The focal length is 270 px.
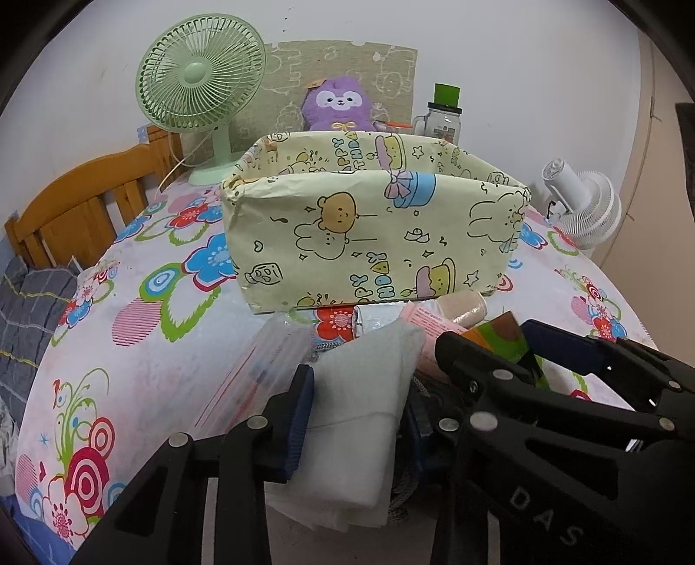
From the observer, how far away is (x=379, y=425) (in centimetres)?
7.3

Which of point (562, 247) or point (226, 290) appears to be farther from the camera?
point (562, 247)

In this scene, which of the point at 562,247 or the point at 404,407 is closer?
the point at 404,407

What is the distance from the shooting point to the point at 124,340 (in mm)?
159

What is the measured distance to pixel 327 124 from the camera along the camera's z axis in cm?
41.7

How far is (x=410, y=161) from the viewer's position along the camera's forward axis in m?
0.252

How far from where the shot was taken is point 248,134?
1.632ft

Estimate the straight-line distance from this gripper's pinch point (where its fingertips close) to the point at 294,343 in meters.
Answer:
0.050

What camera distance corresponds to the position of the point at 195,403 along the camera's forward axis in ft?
0.439

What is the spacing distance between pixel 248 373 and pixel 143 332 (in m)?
0.110

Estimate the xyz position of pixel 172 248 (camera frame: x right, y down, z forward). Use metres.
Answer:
(-0.203, -0.063, 0.252)

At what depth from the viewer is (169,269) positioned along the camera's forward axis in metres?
0.225

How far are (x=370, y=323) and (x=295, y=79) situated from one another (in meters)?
0.587

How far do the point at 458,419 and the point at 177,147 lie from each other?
0.705m

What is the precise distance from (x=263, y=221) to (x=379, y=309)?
3.42 inches

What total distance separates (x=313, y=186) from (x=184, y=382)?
141mm

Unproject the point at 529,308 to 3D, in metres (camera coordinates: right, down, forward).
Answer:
(0.159, 0.004, 0.199)

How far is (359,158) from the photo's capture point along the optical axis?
0.246m

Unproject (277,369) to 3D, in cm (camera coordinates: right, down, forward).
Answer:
(-4.3, 3.8, 15.0)

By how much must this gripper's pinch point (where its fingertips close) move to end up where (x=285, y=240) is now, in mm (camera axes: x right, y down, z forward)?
(-36, -70, 12)

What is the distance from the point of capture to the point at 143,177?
47.5 centimetres

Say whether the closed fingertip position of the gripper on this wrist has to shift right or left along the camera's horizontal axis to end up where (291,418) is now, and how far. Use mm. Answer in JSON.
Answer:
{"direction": "left", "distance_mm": 18}

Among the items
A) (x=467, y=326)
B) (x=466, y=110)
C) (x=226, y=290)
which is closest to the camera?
(x=467, y=326)

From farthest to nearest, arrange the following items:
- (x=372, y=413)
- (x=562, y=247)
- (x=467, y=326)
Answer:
1. (x=562, y=247)
2. (x=467, y=326)
3. (x=372, y=413)

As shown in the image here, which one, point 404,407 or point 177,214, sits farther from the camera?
point 177,214

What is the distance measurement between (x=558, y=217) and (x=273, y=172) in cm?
79.1

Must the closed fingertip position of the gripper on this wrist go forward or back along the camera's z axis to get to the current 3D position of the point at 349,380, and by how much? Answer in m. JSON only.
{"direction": "back", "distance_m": 0.039}
